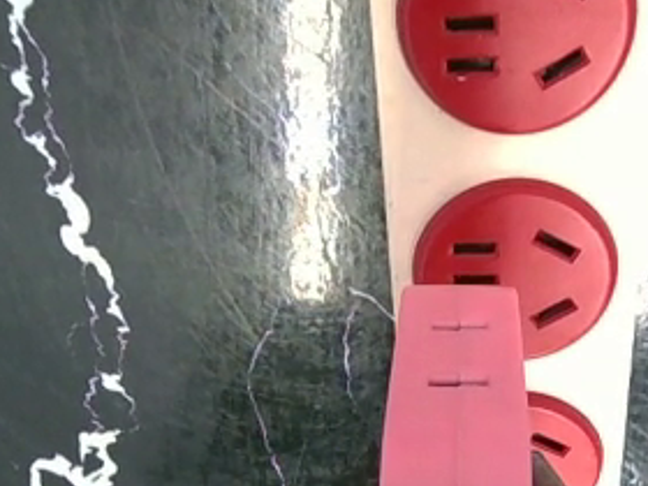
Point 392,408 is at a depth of 10.7 cm.
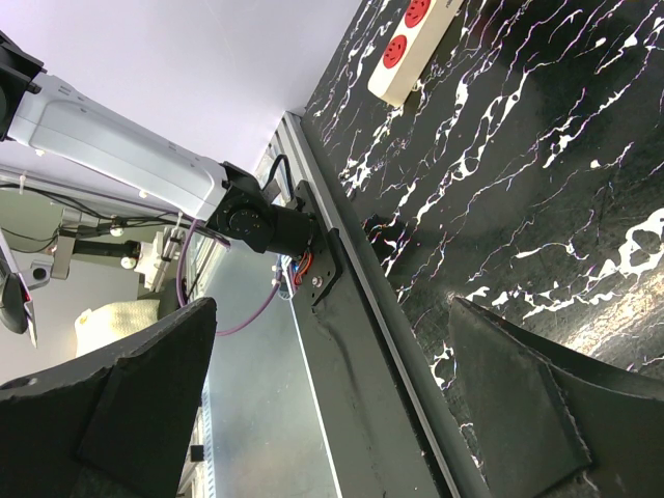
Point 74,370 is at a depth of 8.3 cm.
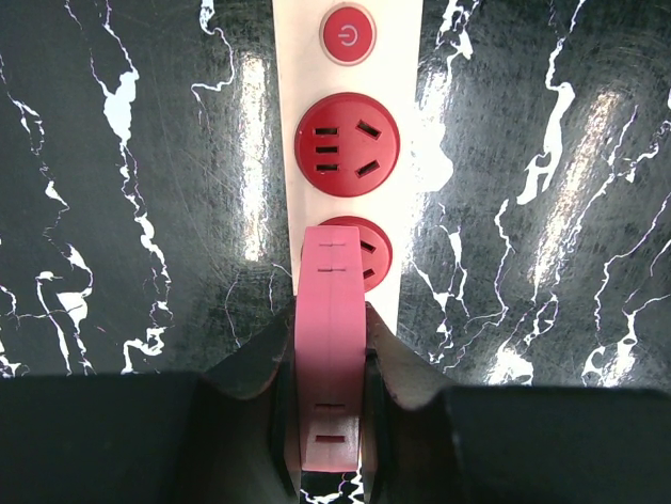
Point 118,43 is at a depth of 15.4 cm.
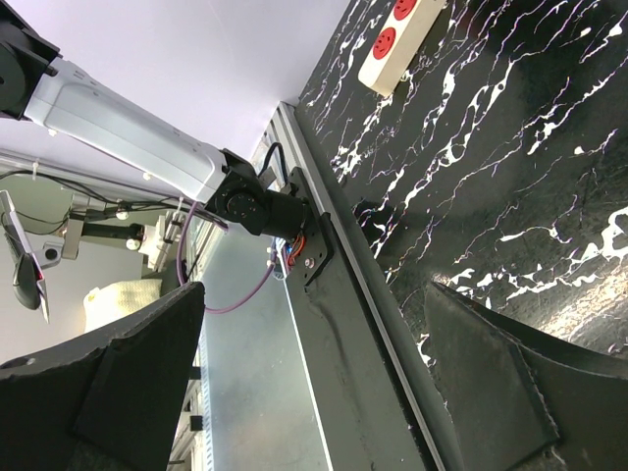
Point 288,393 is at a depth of 50.2 cm.
